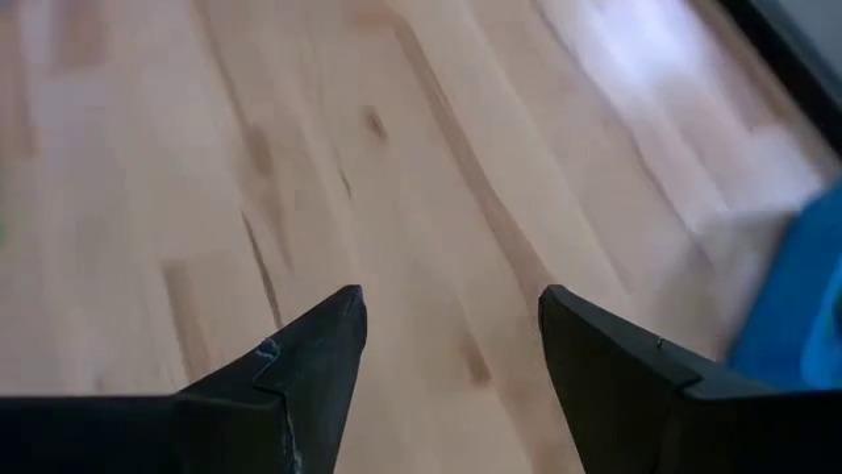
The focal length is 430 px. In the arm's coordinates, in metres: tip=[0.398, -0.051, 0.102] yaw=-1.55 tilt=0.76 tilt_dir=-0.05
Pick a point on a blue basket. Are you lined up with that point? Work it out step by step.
Blue basket: pixel (803, 290)
Where the gripper would land if lowered vertically: (426, 356)
Error right in the picture: about 0.174 m
Error up in the picture: about 0.027 m
Picture right, in the arm's axes = (cos(yaw), sin(yaw)) = (cos(-1.55), sin(-1.55)) = (0.021, -1.000)
Picture up, in the arm's axes = (-sin(yaw), cos(yaw)) = (1.000, 0.021)
Move = error right * picture right + error up * picture up = 0.174 * (0.021, -1.000) + 0.027 * (1.000, 0.021) = (0.031, -0.173) m
Goal = tip + move = (0.398, -0.051) + (0.031, -0.173) = (0.429, -0.224) m
Length of the move = sqrt(0.031^2 + (-0.173)^2) = 0.176 m
Lined up (within 0.02 m)? 0.176 >= 0.02, so no
